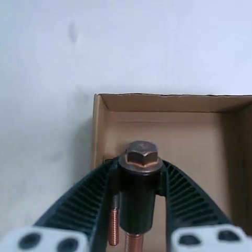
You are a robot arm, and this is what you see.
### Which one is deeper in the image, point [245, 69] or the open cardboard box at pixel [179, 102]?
Point [245, 69].

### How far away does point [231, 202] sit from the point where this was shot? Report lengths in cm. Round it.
23 centimeters.

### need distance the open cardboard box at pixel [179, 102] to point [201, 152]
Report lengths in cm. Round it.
6 centimeters.

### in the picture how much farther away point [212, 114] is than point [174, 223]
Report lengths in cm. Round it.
16 centimeters.

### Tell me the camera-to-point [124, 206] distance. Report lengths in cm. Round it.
13 centimeters.

